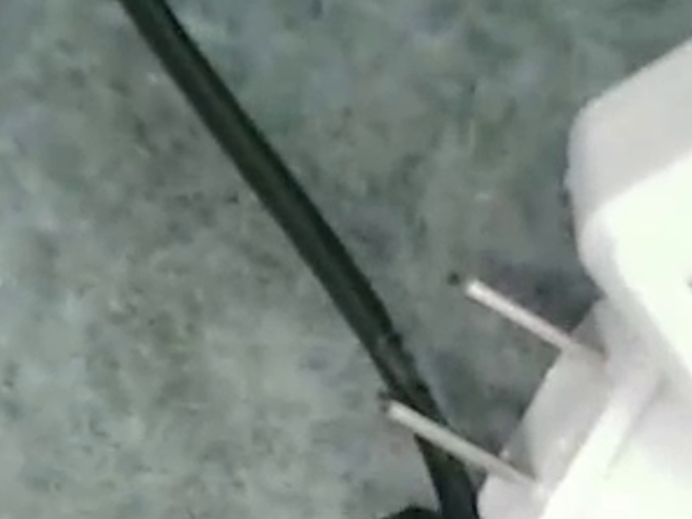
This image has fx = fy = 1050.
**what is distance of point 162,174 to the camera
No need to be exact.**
About 4 inches

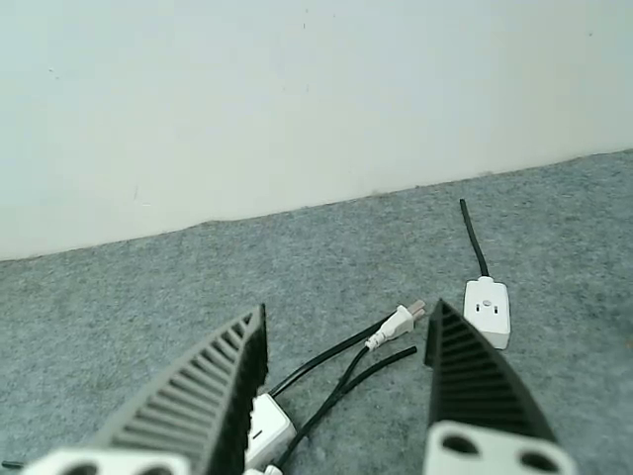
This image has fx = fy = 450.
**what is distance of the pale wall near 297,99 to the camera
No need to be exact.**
About 17 inches

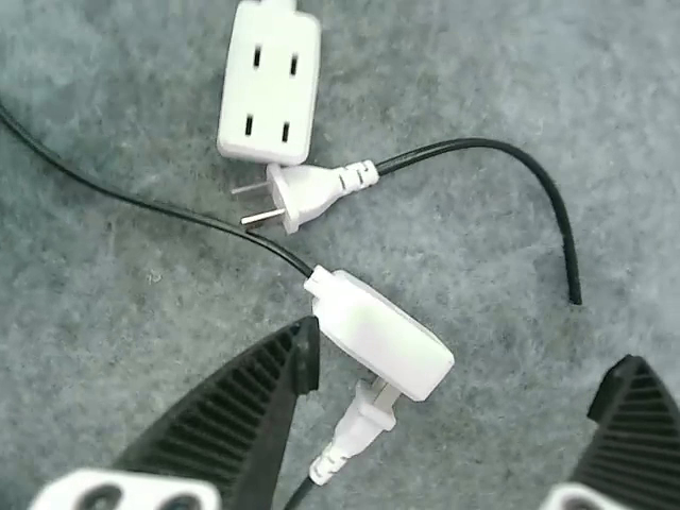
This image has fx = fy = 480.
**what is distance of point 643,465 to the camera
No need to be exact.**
About 3 inches

